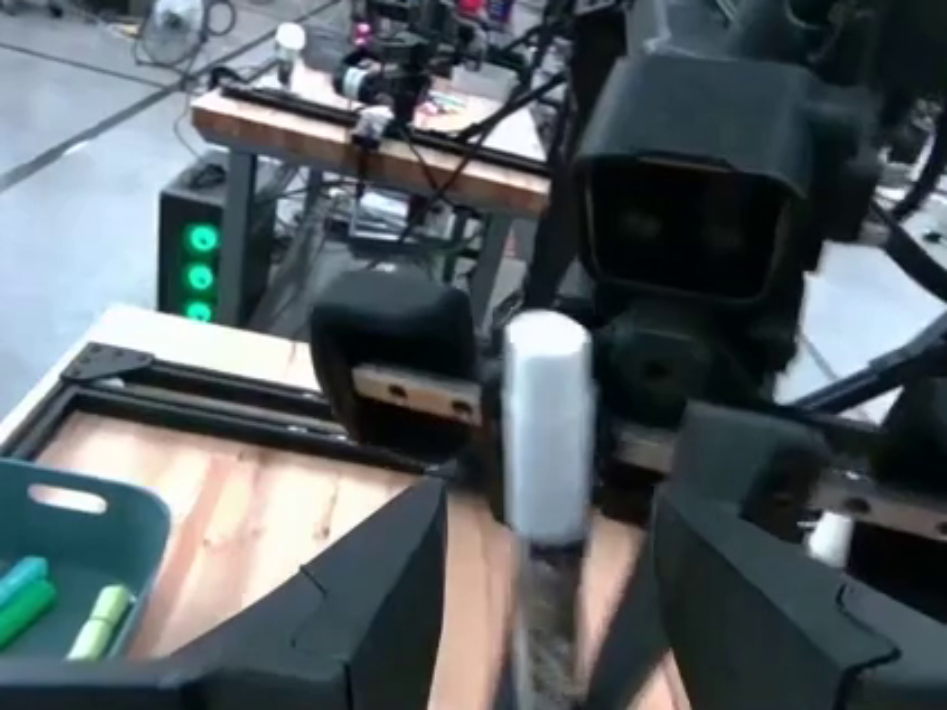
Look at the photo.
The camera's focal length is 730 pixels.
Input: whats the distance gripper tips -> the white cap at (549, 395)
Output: ~2.1cm
